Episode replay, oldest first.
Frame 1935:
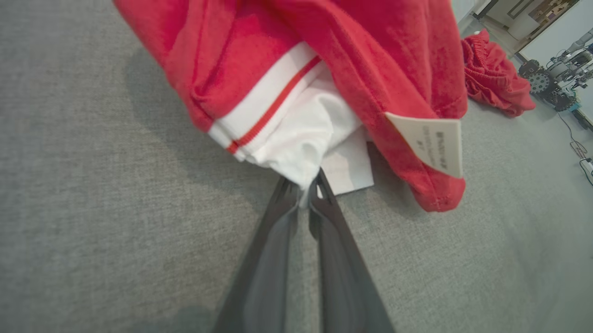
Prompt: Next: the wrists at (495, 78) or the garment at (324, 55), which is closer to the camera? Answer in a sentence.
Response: The garment is in front.

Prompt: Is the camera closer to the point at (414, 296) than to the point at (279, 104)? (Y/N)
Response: N.

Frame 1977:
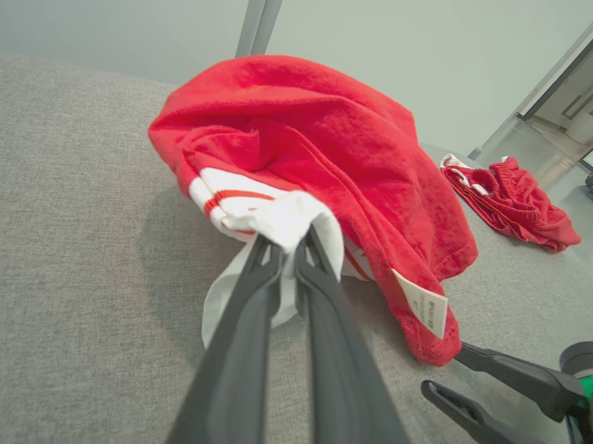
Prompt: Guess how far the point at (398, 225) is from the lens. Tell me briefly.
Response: About 6.6 in.

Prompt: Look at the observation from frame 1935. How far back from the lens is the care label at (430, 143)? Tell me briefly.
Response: Maybe 3.5 in.

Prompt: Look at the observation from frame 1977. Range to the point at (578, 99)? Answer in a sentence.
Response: Its depth is about 146.4 in.

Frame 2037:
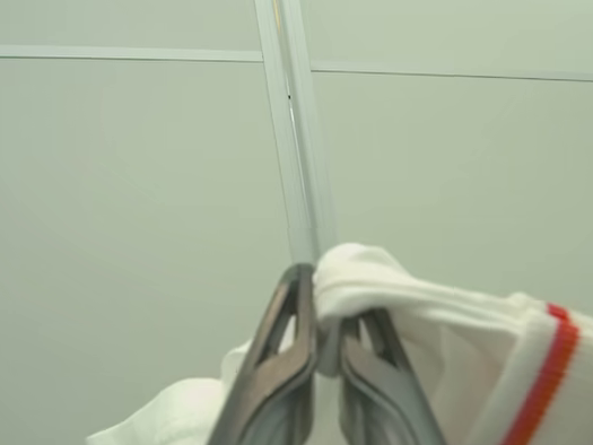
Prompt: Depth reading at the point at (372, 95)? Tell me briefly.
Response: Approximately 35.3 in.

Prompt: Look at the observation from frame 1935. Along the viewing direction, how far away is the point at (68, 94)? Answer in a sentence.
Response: I'd say 3.8 in.

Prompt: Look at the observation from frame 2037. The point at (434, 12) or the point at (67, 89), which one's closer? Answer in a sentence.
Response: The point at (67, 89) is the nearer one.

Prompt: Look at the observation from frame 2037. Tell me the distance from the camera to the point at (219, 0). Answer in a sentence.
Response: Its depth is about 34.9 in.

